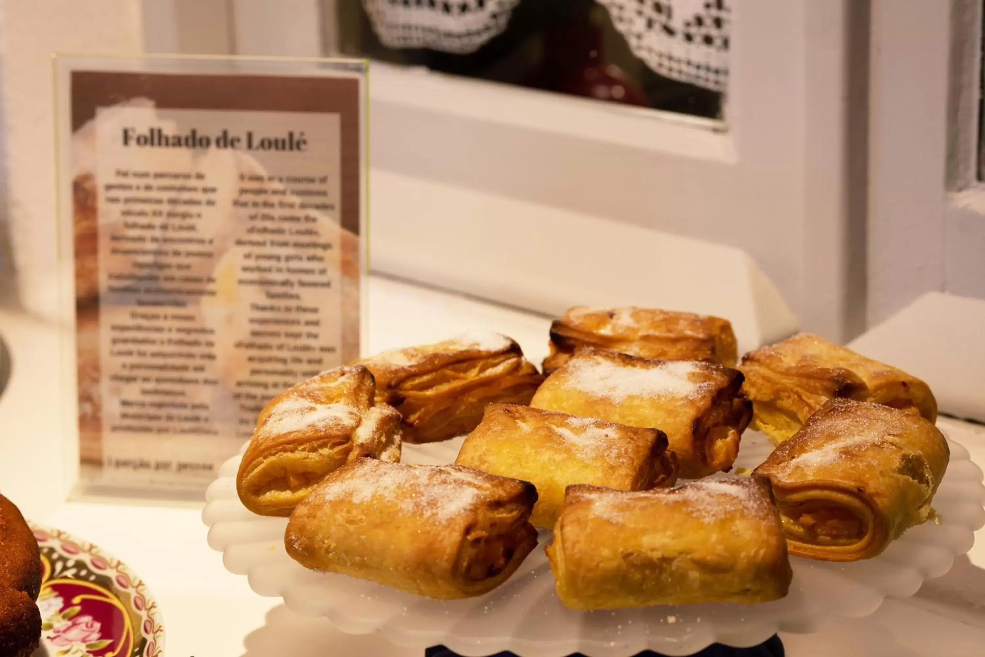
How much farther than the sugar-dusted pastry at (416, 526) is point (84, 177) from the camera? (Unit: cm)
20.5cm
How much farther than the framed information card at (203, 251) is point (694, 119) from the camera? (Unit: cm)
19.6cm
How much farther than point (176, 173) is point (641, 47) from the camera? (Unit: cm)
21.6cm
How far off is the sugar-dusted pastry at (416, 526) from the framed information card at (203, 251)? (Unit: cm)
25.7cm
Find the real distance, not the image one, between point (84, 177) and point (176, 173). (Unit: cm)
4.5cm
